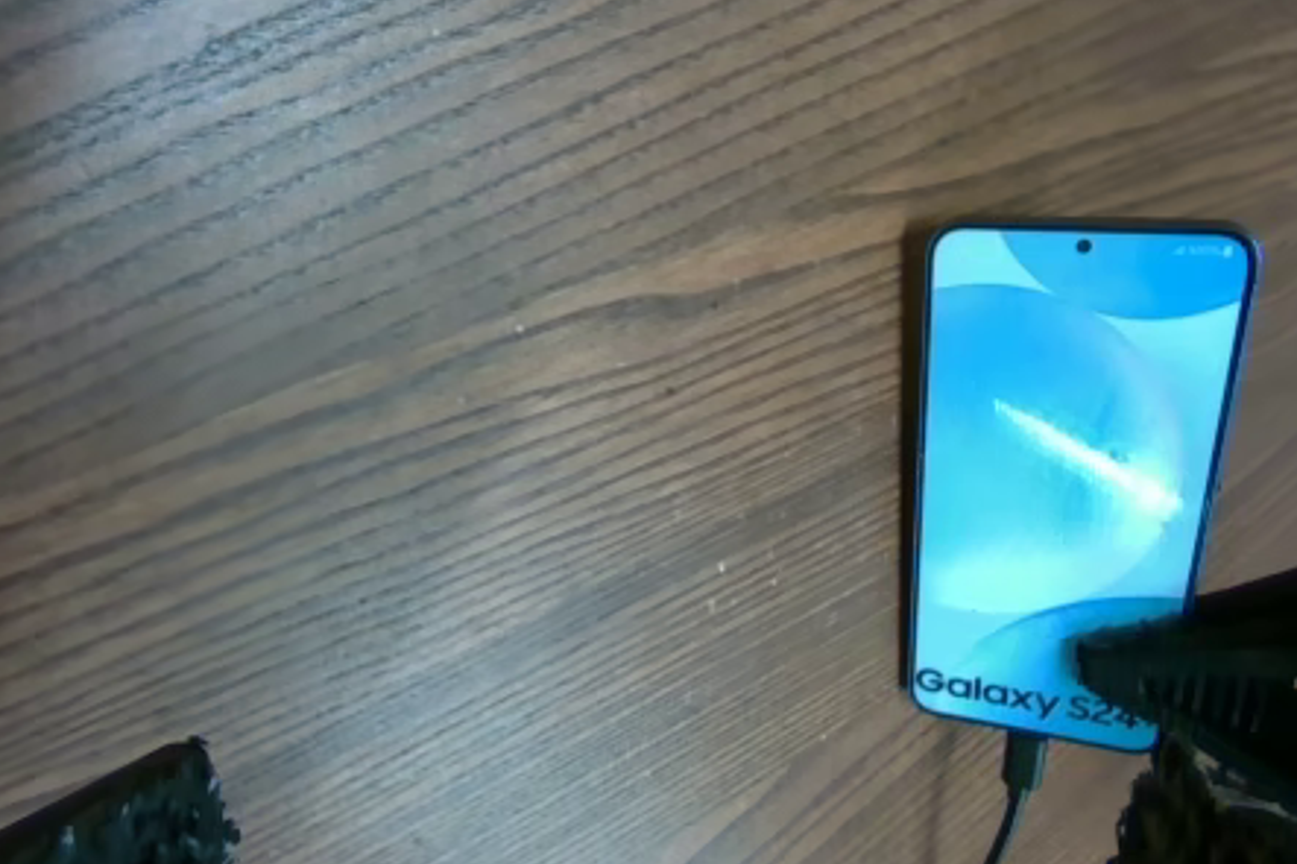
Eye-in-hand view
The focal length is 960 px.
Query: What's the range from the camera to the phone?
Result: The phone appears at a camera distance of 235 mm.
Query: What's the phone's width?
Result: The width of the phone is 76 mm.
